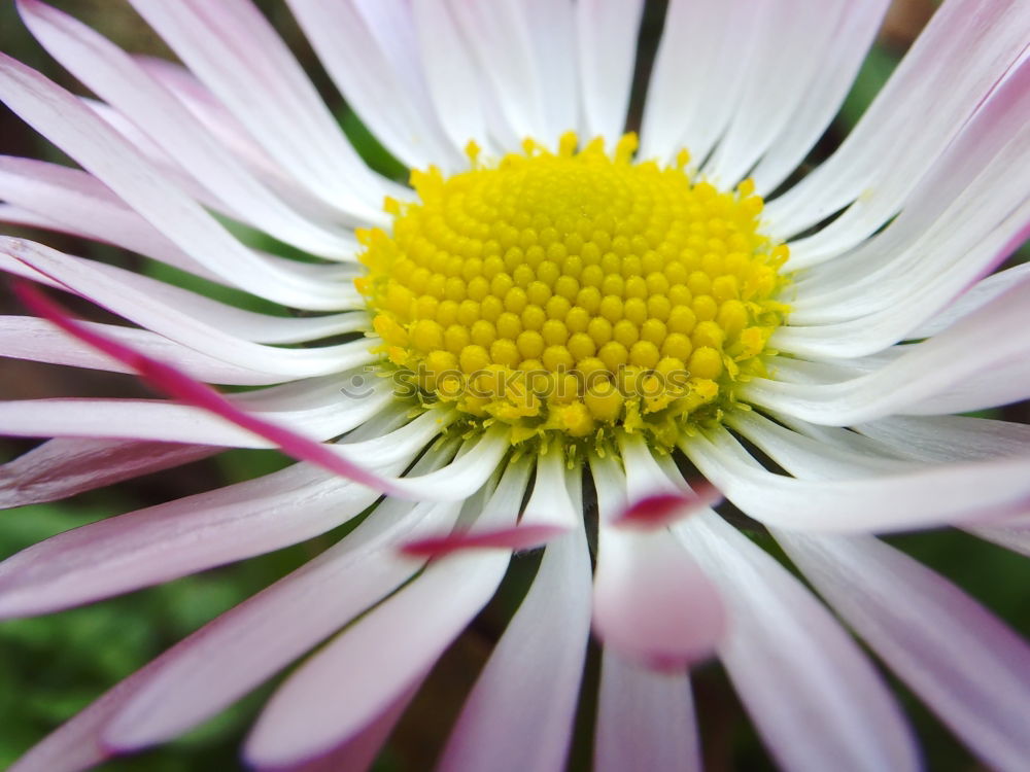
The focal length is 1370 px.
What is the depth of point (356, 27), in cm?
3.9
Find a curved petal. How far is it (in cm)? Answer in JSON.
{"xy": [277, 625], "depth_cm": 2.4}
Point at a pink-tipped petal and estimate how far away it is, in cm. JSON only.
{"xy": [200, 394], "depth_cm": 2.2}
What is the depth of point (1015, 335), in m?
0.023
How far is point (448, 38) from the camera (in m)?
0.040
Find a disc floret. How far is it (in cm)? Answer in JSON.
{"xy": [577, 291], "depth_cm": 3.2}
